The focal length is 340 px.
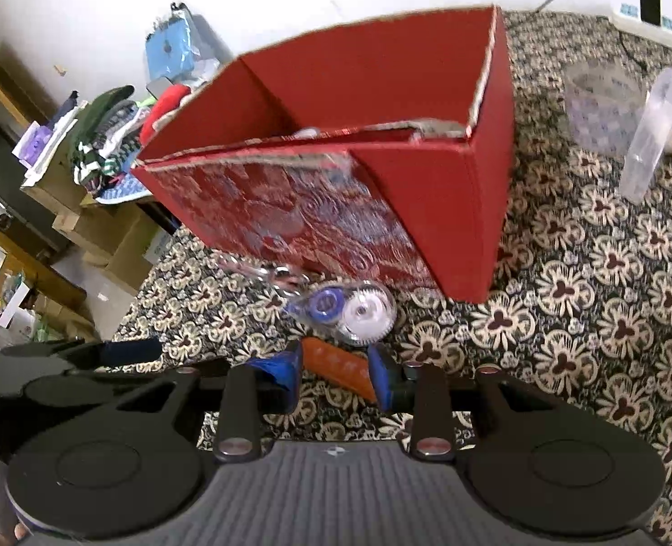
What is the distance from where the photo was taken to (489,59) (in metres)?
0.131

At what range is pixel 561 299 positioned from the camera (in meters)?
0.184

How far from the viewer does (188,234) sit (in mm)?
389

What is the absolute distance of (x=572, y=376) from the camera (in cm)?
15.8

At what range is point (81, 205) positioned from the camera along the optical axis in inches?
34.75

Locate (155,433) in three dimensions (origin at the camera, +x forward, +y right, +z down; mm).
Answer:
(55, -36, 32)

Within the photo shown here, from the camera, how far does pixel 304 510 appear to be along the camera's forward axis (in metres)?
0.042

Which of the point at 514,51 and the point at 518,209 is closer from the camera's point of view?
the point at 518,209

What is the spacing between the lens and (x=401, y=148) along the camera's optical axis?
122mm

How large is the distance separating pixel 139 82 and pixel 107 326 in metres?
1.480

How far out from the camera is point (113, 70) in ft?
3.159

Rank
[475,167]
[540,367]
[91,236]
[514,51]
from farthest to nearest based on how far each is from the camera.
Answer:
[91,236] → [514,51] → [540,367] → [475,167]

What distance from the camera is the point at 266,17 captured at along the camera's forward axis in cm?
64.7

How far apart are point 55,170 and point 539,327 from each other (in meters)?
1.337

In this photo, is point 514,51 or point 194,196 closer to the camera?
point 194,196

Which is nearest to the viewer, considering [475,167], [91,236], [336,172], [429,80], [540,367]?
[475,167]

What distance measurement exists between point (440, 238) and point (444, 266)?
26 mm

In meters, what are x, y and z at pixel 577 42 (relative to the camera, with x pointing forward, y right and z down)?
(0.307, 0.354, -0.336)

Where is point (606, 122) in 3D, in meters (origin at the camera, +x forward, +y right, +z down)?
(0.188, 0.222, -0.122)

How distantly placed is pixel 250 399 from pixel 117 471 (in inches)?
1.43

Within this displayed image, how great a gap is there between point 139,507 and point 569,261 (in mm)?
253

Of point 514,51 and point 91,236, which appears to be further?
point 91,236

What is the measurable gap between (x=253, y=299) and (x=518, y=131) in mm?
296
